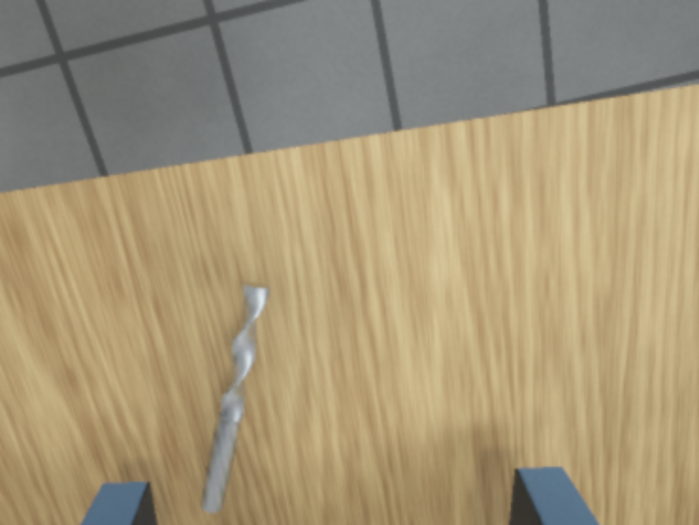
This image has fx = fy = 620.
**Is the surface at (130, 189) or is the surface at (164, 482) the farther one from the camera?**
surface at (164, 482)

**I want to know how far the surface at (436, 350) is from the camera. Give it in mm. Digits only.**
140

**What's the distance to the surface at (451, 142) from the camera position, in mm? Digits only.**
124

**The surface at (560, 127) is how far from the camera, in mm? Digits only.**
124

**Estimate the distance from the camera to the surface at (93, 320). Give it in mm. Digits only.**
134

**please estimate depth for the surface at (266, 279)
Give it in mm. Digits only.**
132

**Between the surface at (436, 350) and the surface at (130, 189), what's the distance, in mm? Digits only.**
75

